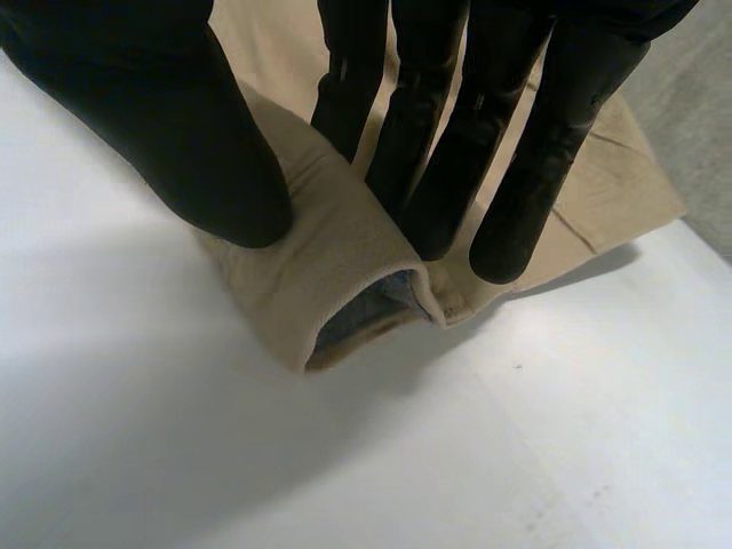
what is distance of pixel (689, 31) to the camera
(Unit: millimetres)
539 mm or so.
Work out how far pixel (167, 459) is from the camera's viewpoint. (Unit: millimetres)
I'd say 96 mm.
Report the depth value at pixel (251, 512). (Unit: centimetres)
9.6 cm from the camera.
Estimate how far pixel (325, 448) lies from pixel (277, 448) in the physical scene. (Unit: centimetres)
~1.3 cm
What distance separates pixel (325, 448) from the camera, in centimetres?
Estimated at 11.5 cm.
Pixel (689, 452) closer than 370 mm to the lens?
Yes.
